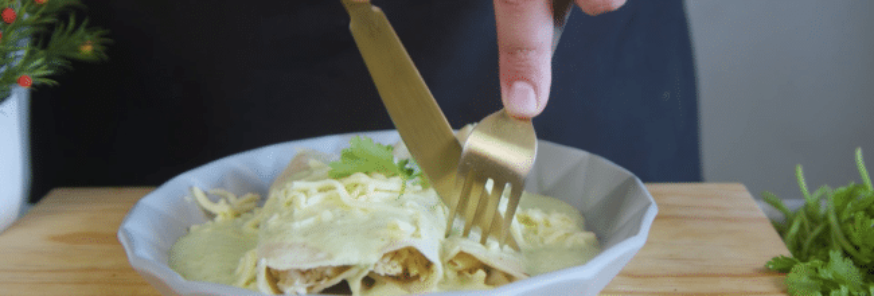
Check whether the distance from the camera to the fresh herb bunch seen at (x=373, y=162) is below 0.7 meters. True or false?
True.
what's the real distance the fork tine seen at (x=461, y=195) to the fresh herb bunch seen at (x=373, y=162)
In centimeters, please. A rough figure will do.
6 centimeters.
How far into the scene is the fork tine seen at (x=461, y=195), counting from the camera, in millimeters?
428 millimeters.
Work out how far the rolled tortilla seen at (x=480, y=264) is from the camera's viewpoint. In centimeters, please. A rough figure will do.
42 centimeters.
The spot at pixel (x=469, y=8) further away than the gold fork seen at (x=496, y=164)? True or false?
True.
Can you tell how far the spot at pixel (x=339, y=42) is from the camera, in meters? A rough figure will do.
0.63 meters.
